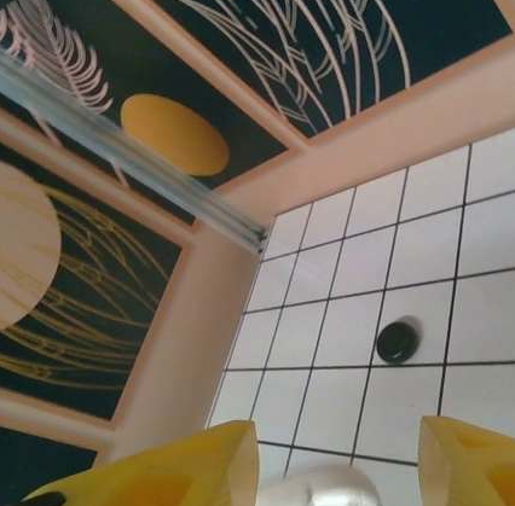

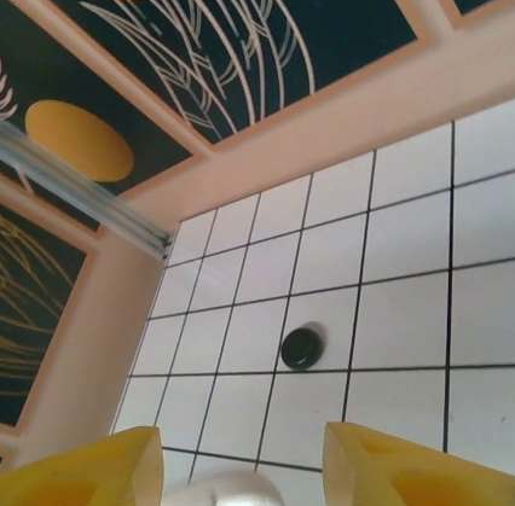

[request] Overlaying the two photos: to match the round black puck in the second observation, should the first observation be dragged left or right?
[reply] Left.
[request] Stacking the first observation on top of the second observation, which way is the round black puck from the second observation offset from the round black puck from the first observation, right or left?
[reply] Left.
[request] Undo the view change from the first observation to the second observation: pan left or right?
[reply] Left.
